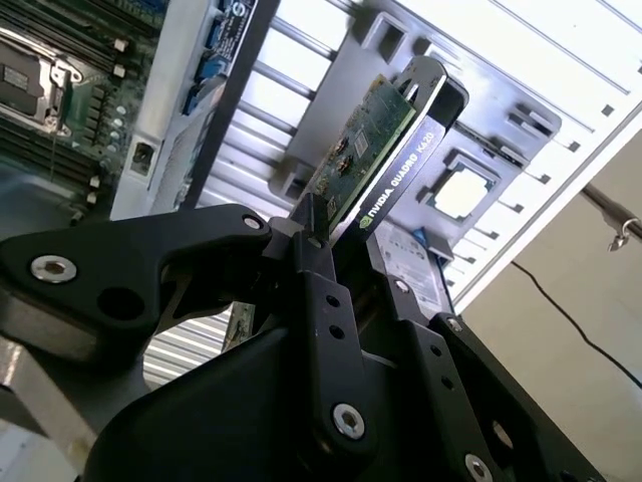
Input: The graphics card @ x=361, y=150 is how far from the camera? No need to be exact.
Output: 6 inches
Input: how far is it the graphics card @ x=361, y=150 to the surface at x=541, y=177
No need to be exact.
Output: 14 inches
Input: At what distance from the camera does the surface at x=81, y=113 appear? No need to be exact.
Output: 14 inches
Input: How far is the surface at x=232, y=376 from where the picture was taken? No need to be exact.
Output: 3 inches
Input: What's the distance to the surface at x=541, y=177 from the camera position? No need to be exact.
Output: 16 inches
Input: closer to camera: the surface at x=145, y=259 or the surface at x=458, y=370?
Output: The surface at x=145, y=259
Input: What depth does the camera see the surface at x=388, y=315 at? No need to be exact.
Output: 4 inches
